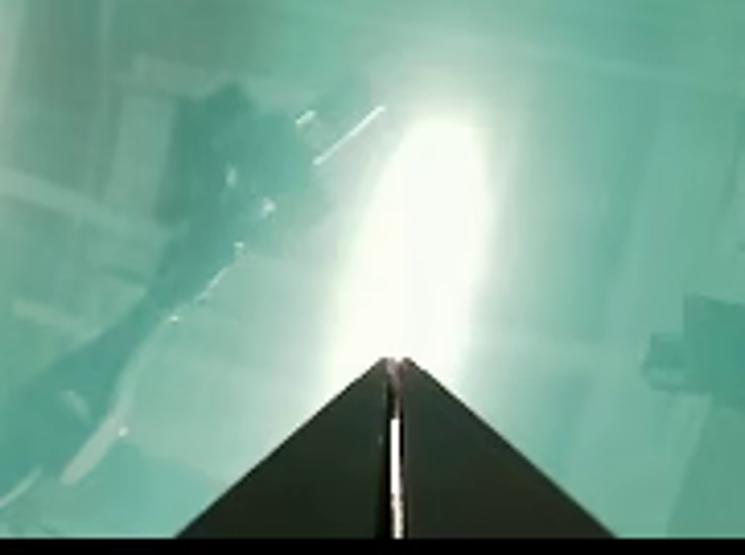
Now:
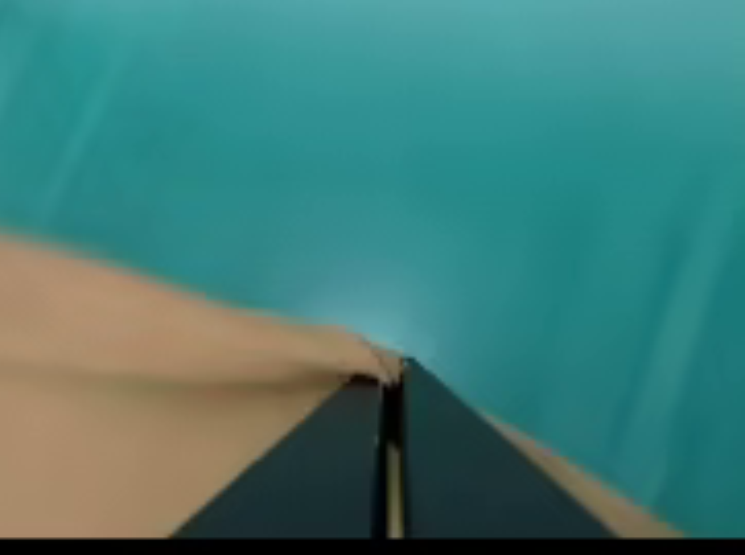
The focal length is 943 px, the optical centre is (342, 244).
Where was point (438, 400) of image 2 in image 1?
on the gripper
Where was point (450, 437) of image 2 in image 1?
on the gripper
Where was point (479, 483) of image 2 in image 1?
on the gripper
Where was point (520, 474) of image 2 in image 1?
on the gripper
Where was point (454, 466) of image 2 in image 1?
on the gripper
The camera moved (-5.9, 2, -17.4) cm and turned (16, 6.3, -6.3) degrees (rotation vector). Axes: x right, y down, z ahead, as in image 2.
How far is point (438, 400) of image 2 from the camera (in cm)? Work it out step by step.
Match in image 1: it moves with the camera, so can't triangulate
Depth by eye ≈ 15.0 cm
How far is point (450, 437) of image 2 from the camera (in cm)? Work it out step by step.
Match in image 1: it moves with the camera, so can't triangulate
Depth by eye ≈ 13.4 cm
